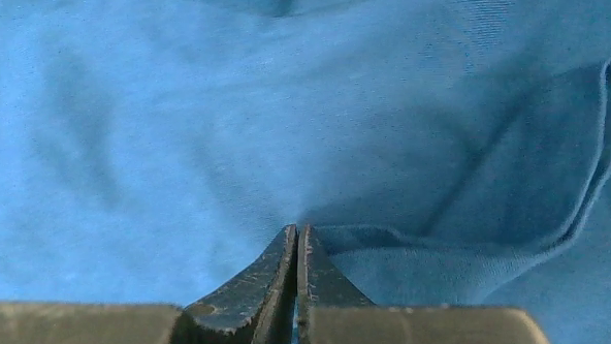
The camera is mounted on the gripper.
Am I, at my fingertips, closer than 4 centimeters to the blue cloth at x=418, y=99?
nope
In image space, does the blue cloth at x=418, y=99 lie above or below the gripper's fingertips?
above
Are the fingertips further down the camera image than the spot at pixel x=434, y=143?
yep
